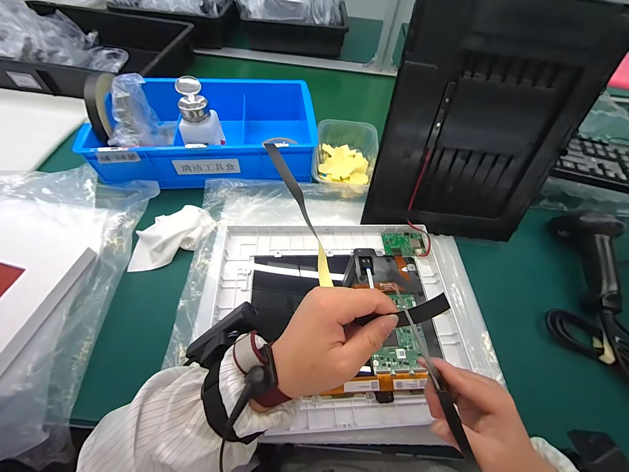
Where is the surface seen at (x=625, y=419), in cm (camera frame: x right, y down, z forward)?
(38.2, 22.6, 33.0)

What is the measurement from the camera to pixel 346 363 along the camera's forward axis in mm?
181

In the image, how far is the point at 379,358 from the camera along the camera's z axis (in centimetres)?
31.5

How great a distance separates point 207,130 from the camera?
0.397 m

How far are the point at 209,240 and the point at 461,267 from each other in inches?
15.04

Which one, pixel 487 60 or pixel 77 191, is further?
pixel 77 191

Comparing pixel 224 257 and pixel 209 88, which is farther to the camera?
pixel 209 88

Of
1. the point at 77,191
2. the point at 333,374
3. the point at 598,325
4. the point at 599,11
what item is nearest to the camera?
the point at 333,374

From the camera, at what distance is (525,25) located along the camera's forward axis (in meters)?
0.281

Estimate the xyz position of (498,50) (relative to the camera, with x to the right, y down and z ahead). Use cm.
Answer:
(20.2, -20.4, 29.6)

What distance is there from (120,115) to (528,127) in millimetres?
550

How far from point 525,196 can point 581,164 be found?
0.160m

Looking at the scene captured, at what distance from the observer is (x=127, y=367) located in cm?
35.4

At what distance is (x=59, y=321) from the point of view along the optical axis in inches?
12.81

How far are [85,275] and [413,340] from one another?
16.93 inches

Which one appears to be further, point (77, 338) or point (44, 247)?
point (44, 247)

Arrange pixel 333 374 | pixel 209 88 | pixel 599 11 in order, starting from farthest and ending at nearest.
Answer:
1. pixel 209 88
2. pixel 599 11
3. pixel 333 374

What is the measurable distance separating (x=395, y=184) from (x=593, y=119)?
61.1cm

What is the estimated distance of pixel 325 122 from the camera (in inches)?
20.11

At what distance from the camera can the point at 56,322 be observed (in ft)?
1.064

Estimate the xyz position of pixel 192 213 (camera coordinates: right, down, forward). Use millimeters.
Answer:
(-185, -34, 410)

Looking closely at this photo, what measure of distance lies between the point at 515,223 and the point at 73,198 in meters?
0.690

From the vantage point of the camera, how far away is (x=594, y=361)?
355 mm
